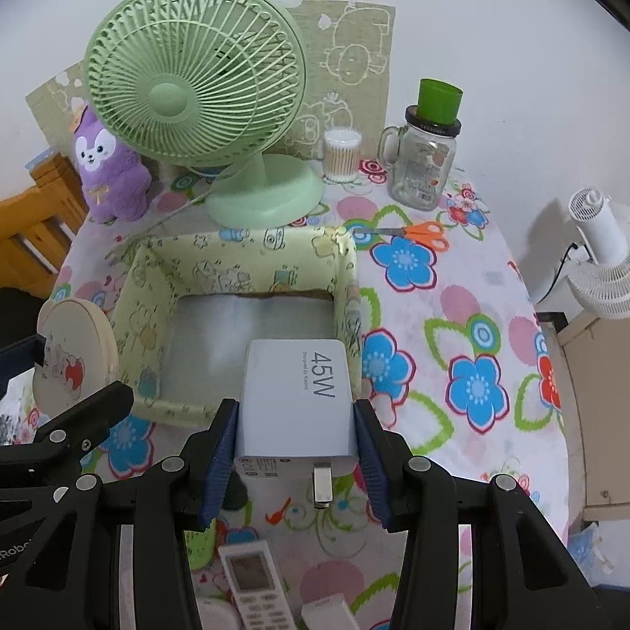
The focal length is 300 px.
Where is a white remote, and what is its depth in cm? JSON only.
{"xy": [248, 563], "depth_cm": 19.3}
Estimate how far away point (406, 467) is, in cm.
7.2
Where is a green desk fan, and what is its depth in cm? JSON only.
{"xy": [199, 84], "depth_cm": 16.2}
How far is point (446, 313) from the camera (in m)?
0.30
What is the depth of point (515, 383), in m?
0.26
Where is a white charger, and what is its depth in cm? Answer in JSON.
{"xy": [296, 416], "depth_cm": 10.7}
